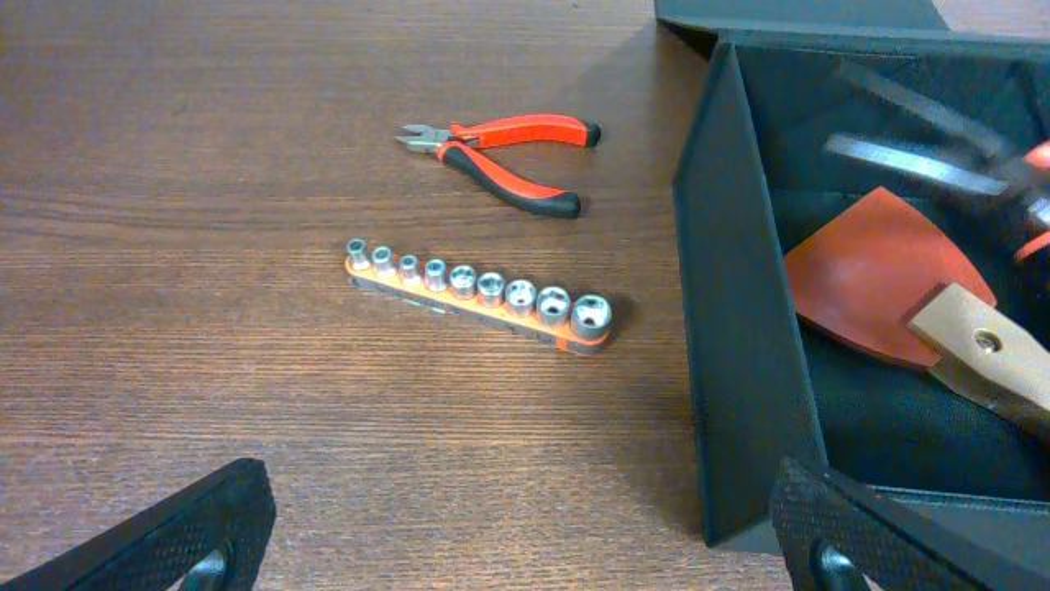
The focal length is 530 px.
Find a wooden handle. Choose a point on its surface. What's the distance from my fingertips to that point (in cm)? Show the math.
Where the fingertips would meet: pixel (520, 485), depth ≈ 9.5 cm
Wooden handle: pixel (993, 366), depth ≈ 20.5 cm
Ahead = object depth − fingertip depth = 20.5 − 9.5 = 11.0 cm
Right of the fingertips ≈ 18.3 cm
Down from the fingertips ≈ -0.6 cm
Distance = √(ahead² + right² + down²) = √(11.0² + 18.3² + (-0.6)²) = 21.4 cm
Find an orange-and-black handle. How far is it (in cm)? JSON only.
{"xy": [542, 199], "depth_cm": 26.3}
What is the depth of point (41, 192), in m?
0.28
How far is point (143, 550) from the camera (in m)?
0.06
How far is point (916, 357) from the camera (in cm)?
21.8
